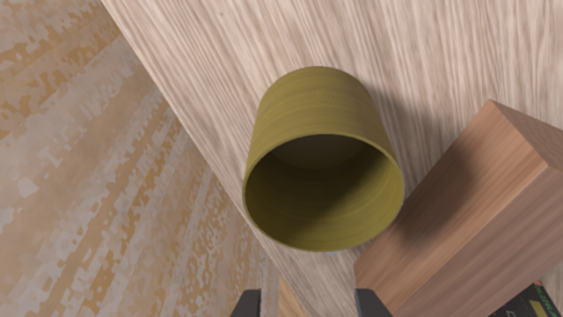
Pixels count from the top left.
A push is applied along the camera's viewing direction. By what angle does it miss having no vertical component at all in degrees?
54 deg.
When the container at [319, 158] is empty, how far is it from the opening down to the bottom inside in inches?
3 in.
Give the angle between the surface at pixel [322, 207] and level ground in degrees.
89 deg.
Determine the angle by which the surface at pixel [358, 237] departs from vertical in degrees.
1 deg.
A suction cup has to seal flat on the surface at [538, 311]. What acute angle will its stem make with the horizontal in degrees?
0 deg.
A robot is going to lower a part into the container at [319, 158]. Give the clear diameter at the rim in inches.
3 in.
